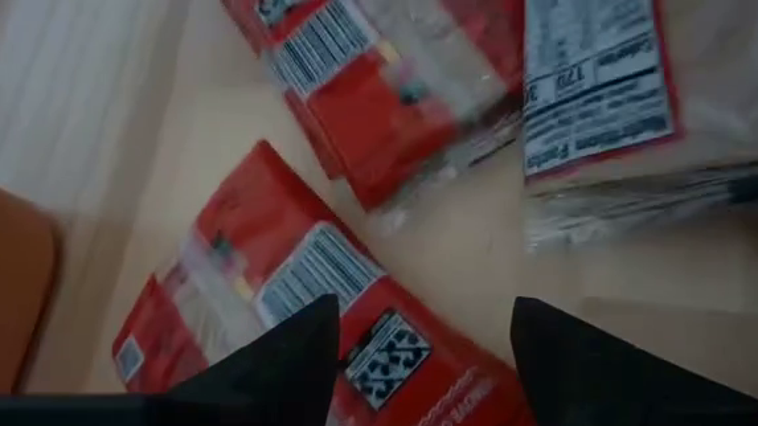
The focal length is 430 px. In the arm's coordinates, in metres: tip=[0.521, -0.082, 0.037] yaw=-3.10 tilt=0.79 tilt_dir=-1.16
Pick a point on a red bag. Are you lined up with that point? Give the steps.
Red bag: at (398, 310)
Spot straight below the gripper: (440, 323)
Offset right in the image ≈ -0.011 m
Offset up in the image ≈ 0.003 m
Image right, in the arm's axes = (cos(yaw), sin(yaw)) = (cos(-3.10), sin(-3.10)) = (-0.999, -0.042)
Image up, in the arm's axes = (-sin(yaw), cos(yaw)) = (0.042, -0.999)
Move = offset right * image right + offset up * image up = -0.011 * (-0.999, -0.042) + 0.003 * (0.042, -0.999) = (0.011, -0.003) m
Goal = tip + move = (0.521, -0.082) + (0.011, -0.003) = (0.532, -0.085) m
Distance to move = sqrt(0.011^2 + (-0.003)^2) = 0.011 m
Lined up (within 0.02 m)? 0.011 < 0.02, so yes
